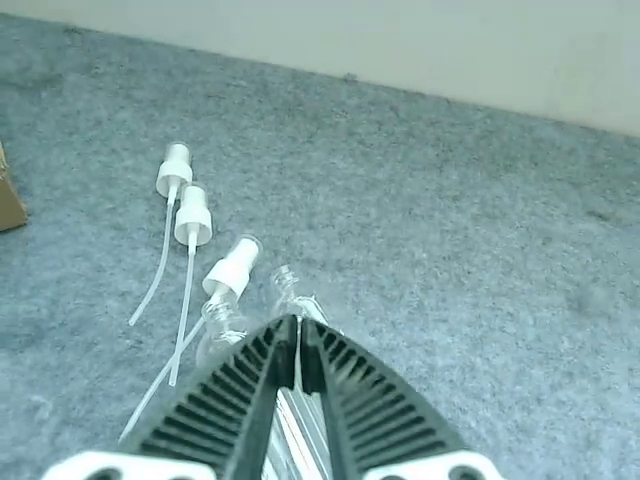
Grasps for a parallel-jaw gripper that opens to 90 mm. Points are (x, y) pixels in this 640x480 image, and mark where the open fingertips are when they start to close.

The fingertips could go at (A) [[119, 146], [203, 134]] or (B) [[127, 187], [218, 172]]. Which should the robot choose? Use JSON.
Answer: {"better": "B", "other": "misses"}

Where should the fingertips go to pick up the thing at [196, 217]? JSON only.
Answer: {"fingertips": [[130, 220], [235, 186]]}

